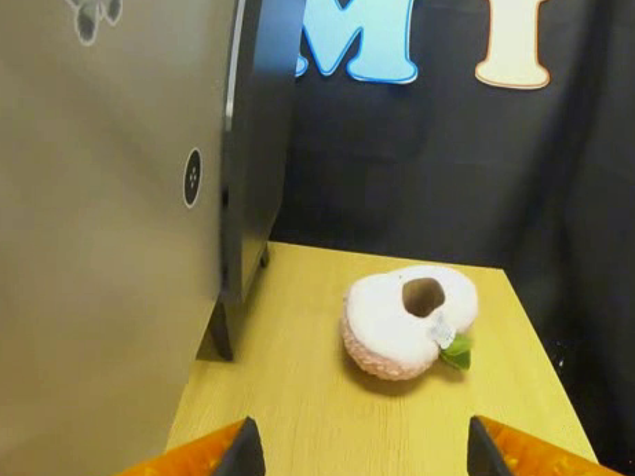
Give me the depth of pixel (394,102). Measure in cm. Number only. 85.5
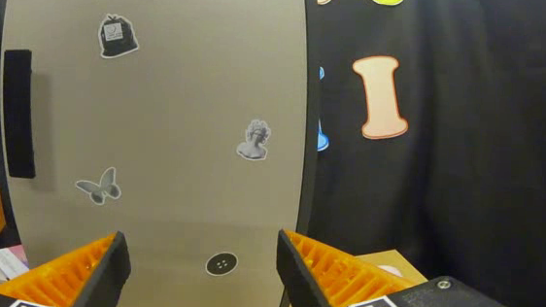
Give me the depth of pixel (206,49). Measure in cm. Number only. 21.7
